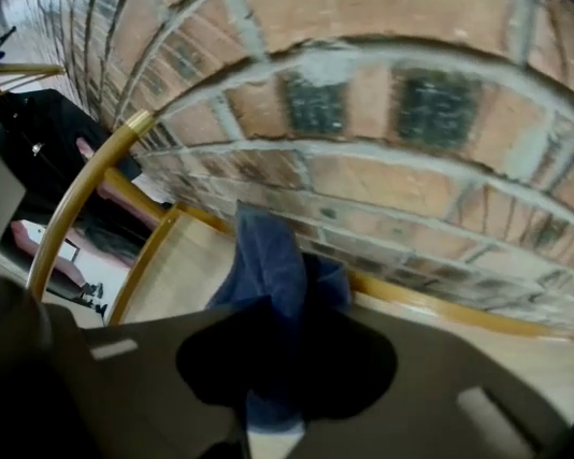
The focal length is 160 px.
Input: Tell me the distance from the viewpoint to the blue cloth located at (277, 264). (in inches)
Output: Somewhere near 3.9 inches.
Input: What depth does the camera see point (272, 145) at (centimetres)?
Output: 12.5 centimetres or so.
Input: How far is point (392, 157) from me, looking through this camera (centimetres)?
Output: Maybe 8.5 centimetres.
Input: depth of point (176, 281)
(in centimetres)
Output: That's 15.7 centimetres.
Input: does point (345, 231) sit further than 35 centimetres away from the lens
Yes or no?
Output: No
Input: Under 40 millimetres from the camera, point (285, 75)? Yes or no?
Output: No
